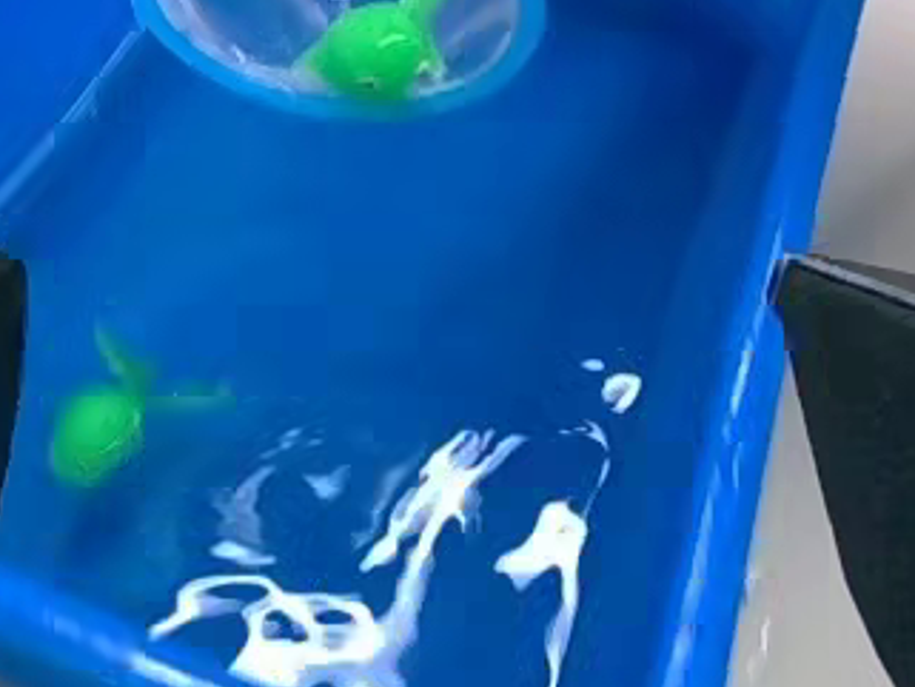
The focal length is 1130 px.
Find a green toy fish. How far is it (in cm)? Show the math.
Location: (374, 49)
Edge pixels: (372, 4), (417, 83)
Apparent size = sqrt((417 - 372)^2 + (83 - 4)^2) = 91 px
True size ≈ 1.8 cm
Distance = focal length * true size / apparent size = 1130 * 1.8 / 91 = 22.4 cm
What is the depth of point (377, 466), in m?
0.238
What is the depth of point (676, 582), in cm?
16.3
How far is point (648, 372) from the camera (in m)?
0.254
